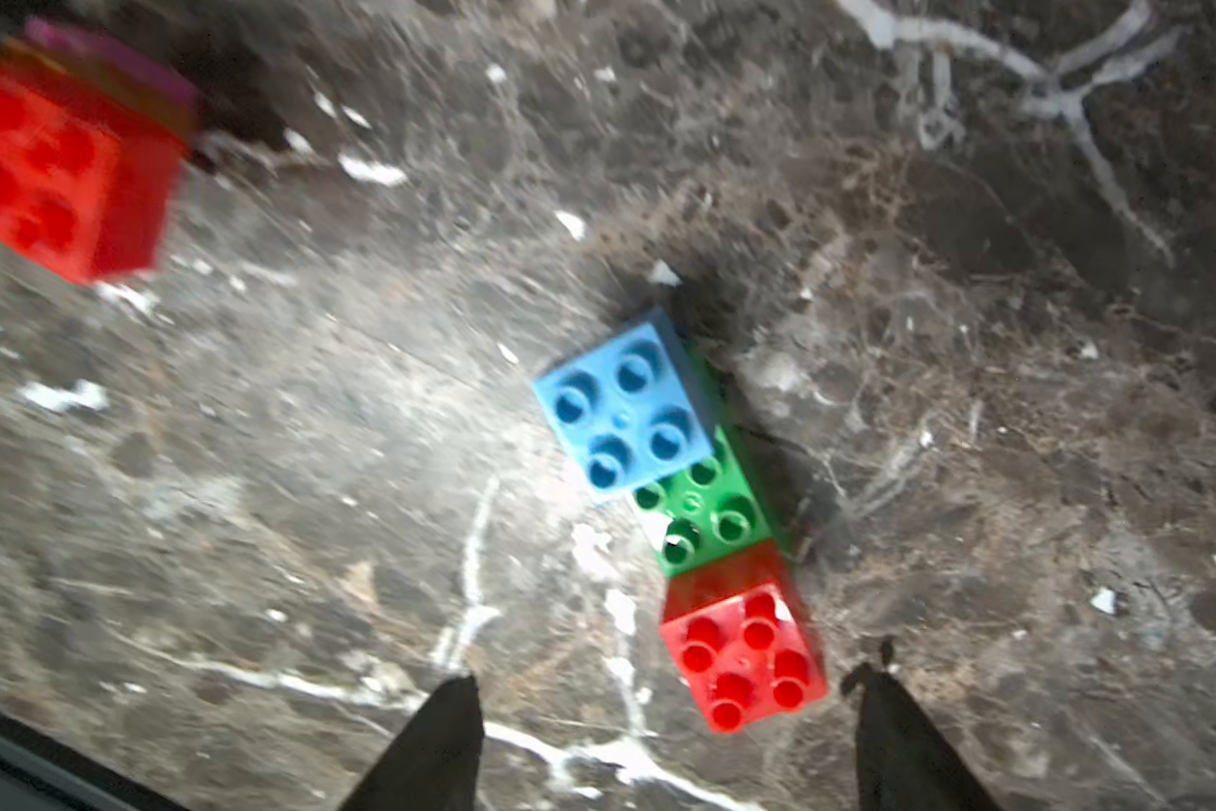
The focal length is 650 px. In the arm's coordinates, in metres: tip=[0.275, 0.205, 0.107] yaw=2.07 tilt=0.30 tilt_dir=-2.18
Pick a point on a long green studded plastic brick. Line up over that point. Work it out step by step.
Long green studded plastic brick: pixel (704, 510)
Spot straight below the gripper: (699, 490)
Gap right in the image ~ 0.001 m
Gap up in the image ~ -0.006 m
Image right, in the arm's axes = (cos(yaw), sin(yaw)) = (cos(2.07), sin(2.07)) = (-0.479, 0.878)
Image up, in the arm's axes = (-sin(yaw), cos(yaw)) = (-0.878, -0.479)
Move = gap right * image right + gap up * image up = 0.001 * (-0.479, 0.878) + (-0.006) * (-0.878, -0.479) = (0.005, 0.004) m
Target = tip + move = (0.275, 0.205) + (0.005, 0.004) = (0.280, 0.209) m
Length of the move = sqrt(0.005**2 + 0.004**2) = 0.006 m
Lined up to begin with (within 0.02 m)? 0.006 < 0.02, so yes
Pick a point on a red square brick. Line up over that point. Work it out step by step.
Red square brick: pixel (747, 661)
Spot straight below the gripper: (699, 490)
Gap right in the image ~ 0.014 m
Gap up in the image ~ -0.034 m
Image right, in the arm's axes = (cos(yaw), sin(yaw)) = (cos(2.07), sin(2.07)) = (-0.479, 0.878)
Image up, in the arm's axes = (-sin(yaw), cos(yaw)) = (-0.878, -0.479)
Move = gap right * image right + gap up * image up = 0.014 * (-0.479, 0.878) + (-0.034) * (-0.878, -0.479) = (0.023, 0.029) m
Target = tip + move = (0.275, 0.205) + (0.023, 0.029) = (0.298, 0.234) m
Length of the move = sqrt(0.023**2 + 0.029**2) = 0.037 m
Lined up to begin with (within 0.02 m)? 0.037 >= 0.02, so no
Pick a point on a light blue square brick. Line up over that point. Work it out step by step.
Light blue square brick: pixel (627, 405)
Spot straight below the gripper: (699, 490)
Gap right in the image ~ -0.015 m
Gap up in the image ~ 0.026 m
Image right, in the arm's axes = (cos(yaw), sin(yaw)) = (cos(2.07), sin(2.07)) = (-0.479, 0.878)
Image up, in the arm's axes = (-sin(yaw), cos(yaw)) = (-0.878, -0.479)
Move = gap right * image right + gap up * image up = -0.015 * (-0.479, 0.878) + 0.026 * (-0.878, -0.479) = (-0.016, -0.026) m
Target = tip + move = (0.275, 0.205) + (-0.016, -0.026) = (0.259, 0.179) m
Length of the move = sqrt((-0.016)**2 + (-0.026)**2) = 0.031 m
Lined up to begin with (within 0.02 m)? 0.031 >= 0.02, so no
